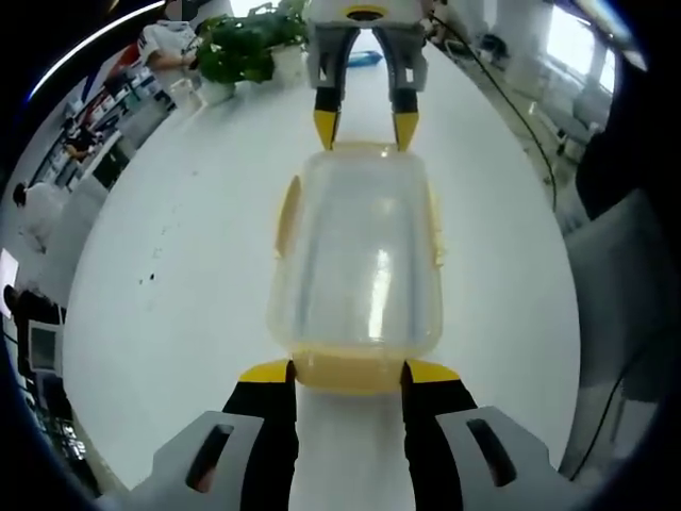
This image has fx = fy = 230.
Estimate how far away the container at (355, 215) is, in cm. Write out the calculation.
Real size ≈ 15.8 cm
Edge pixels: (277, 267), (439, 269)
Size in pixels = √((439 - 277)² + (269 - 267)²) = 162 px
Distance = focal length · real size / size in pixels = 230 · 15.8 / 162 = 22.4 cm
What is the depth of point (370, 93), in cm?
38.6
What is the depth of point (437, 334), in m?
0.178
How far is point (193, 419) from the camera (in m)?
0.156
